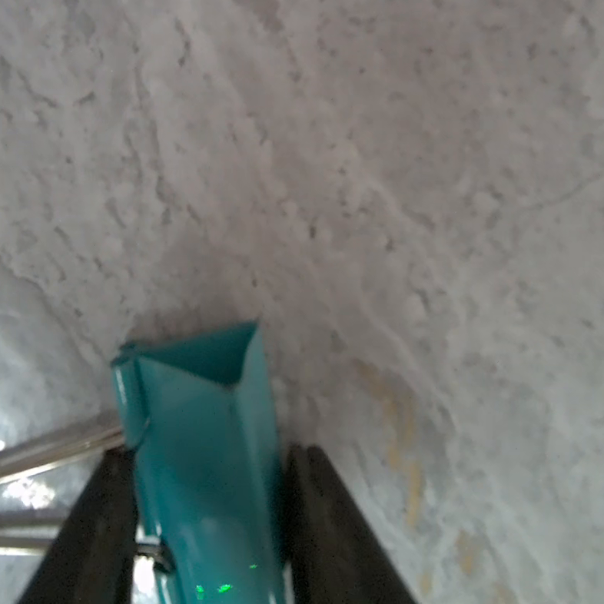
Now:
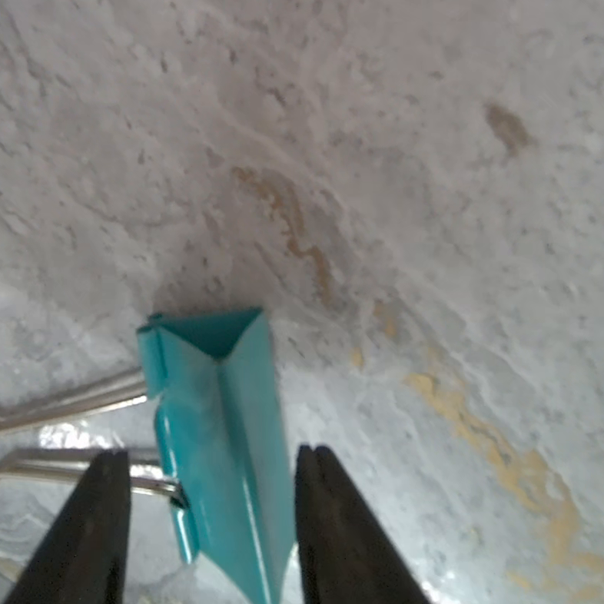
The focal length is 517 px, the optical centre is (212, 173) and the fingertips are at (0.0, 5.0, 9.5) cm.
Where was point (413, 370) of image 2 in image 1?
out of view
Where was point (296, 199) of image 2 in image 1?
[411, 409]
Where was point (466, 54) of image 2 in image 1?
out of view
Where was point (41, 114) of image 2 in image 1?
[156, 241]
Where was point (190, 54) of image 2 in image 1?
[344, 228]
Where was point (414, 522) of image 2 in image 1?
out of view
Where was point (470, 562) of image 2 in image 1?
out of view
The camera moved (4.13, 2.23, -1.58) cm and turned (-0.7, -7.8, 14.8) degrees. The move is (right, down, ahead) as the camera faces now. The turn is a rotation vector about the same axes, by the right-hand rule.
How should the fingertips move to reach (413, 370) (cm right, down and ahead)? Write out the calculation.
In image 1: out of view, so can't triangulate
Depth ≈ 10.8 cm
Right of the camera ≈ 4.2 cm
Down from the camera ≈ 3.8 cm
From the fingertips = (right, down, depth) - fingertips = (4.2, 3.8, 10.8) - (0.0, 5.0, 9.5) = (4.2, -1.2, 1.3) cm
Would closing now pinch that exact spot? no
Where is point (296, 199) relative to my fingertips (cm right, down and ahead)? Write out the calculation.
In image 1: (411, 409)
Lens distortion: small
Corrected for the turn = (411, 409) rotated by (0.7, 7.8, -14.8) degrees = (553, 347)
Disparity in x = 553 - 296 = 257 px
Pixels from centre = 553 - 212 = 341 px
Depth = (focal length · move right - pixels from centre · move ahead) / disparity = (517 · 4.13 - 341 · (-1.58)) / 257 = (2135.21 - (-538.78)) / 257 = 2673.99 / 257 = 10.4 cm
Right of the camera = (x - centre x) · depth / focal length = (296 - 212) · 10.4 / 517 = 1.7 cm
Down from the camera = (y - centre y) · depth / focal length = (199 - 173) · 10.4 / 517 = 0.5 cm
From the fingertips = (right, down, depth) - fingertips = (1.7, 0.5, 10.4) - (0.0, 5.0, 9.5) = (1.7, -4.5, 0.9) cm
Would closing now pinch that exact spot? no
